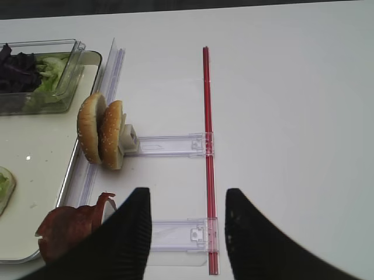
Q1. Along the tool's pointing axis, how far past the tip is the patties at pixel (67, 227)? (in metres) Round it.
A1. Roughly 0.13 m.

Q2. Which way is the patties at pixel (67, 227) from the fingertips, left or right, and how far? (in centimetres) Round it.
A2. Left: 12 cm.

